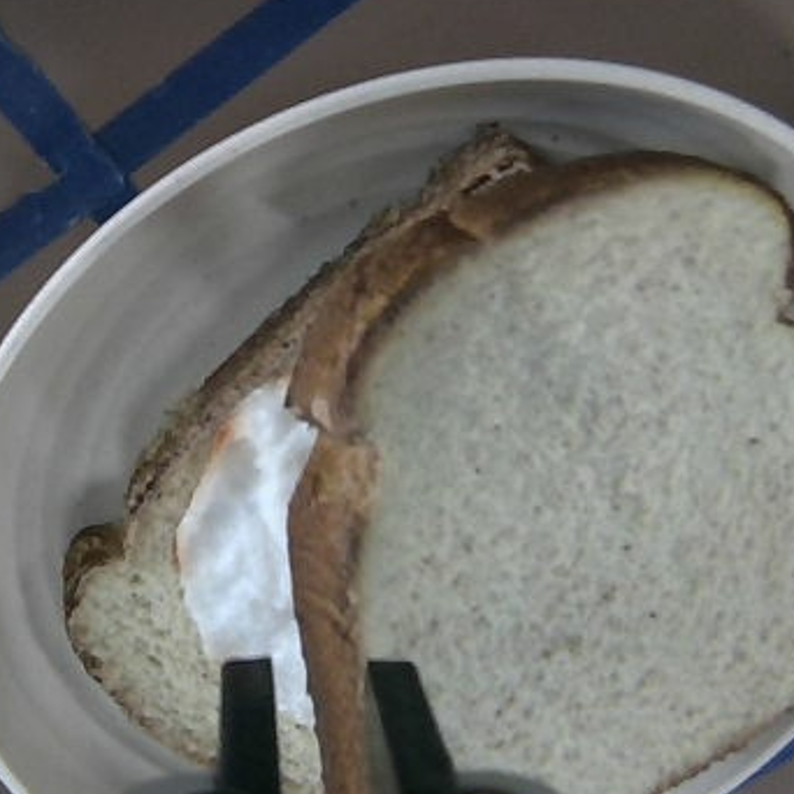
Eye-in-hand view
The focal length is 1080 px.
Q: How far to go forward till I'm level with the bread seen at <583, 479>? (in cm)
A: 2.8 cm
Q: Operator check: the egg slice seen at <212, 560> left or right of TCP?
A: left
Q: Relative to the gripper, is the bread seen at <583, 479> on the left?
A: no
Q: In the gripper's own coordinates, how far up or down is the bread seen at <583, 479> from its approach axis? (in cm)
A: up by 3.1 cm
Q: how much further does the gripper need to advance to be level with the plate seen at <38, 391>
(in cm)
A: 3.3 cm
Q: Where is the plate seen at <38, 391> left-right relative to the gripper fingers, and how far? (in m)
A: left by 0.047 m
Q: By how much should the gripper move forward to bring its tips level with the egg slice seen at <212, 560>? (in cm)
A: 4.4 cm
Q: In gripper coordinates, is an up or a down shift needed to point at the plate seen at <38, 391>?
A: up
